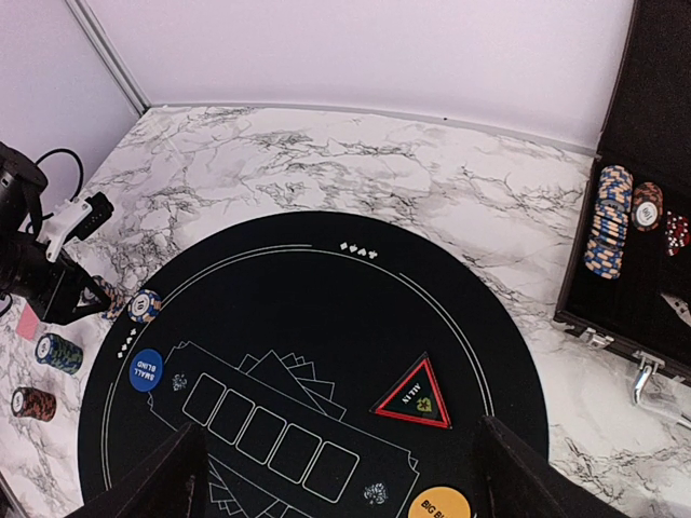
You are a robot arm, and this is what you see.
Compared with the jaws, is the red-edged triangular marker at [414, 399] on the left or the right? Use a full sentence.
In this image, the red-edged triangular marker at [414, 399] sits on the gripper's right.

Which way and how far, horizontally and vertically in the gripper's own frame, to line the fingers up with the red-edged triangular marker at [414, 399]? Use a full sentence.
To line the gripper up with the red-edged triangular marker at [414, 399] in its own frame, it should move 2.5 inches right and 5.7 inches down.

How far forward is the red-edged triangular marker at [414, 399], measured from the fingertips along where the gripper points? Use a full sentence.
The approach depth from the fingertips to the red-edged triangular marker at [414, 399] is about 5.7 inches.

